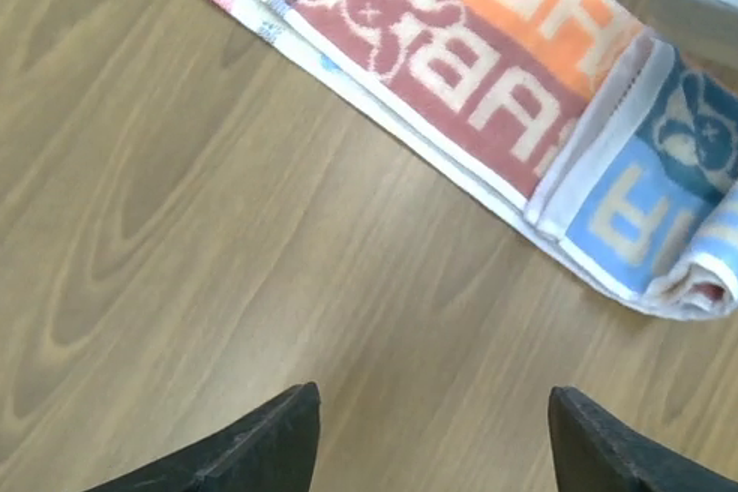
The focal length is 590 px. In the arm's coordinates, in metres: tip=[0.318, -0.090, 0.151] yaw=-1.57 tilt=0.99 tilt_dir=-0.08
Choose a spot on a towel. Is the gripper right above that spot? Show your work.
Towel: at (482, 86)
Going straight down, the gripper lands at: (409, 393)
Gap right in the image ≈ 0.036 m
Gap up in the image ≈ 0.154 m
Image right, in the arm's axes = (cos(yaw), sin(yaw)) = (cos(-1.57), sin(-1.57)) = (0.001, -1.000)
Image up, in the arm's axes = (-sin(yaw), cos(yaw)) = (1.000, 0.001)
Move = gap right × image right + gap up × image up = 0.036 × (0.001, -1.000) + 0.154 × (1.000, 0.001) = (0.154, -0.036) m
New position = tip + move = (0.318, -0.090) + (0.154, -0.036) = (0.472, -0.126) m
Length of the move = √(0.154² + (-0.036)²) = 0.158 m
Lined up (within 0.02 m)? 0.158 ≥ 0.02, so no
